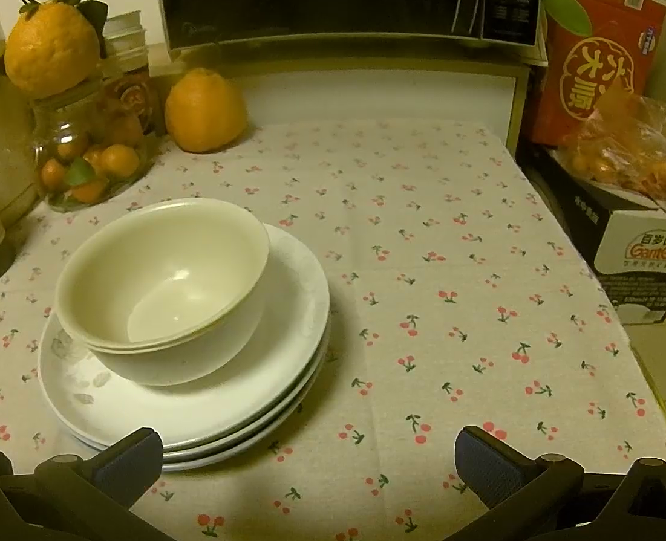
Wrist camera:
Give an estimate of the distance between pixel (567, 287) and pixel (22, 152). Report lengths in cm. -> approx. 54.9 cm
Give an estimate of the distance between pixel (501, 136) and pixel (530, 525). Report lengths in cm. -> approx. 64.2 cm
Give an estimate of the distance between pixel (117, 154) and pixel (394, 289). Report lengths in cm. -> approx. 32.2 cm
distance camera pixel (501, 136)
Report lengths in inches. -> approx. 24.3 in
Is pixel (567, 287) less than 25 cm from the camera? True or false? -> false
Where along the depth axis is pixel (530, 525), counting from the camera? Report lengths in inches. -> approx. 2.5 in
